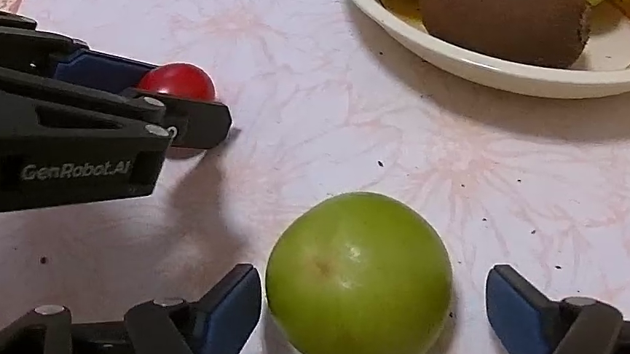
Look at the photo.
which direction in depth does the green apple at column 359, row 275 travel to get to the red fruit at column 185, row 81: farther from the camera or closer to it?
Farther.
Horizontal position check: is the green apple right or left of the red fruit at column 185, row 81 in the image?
Right.
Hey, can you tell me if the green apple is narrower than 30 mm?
No.
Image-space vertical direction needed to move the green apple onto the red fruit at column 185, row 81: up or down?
Up.
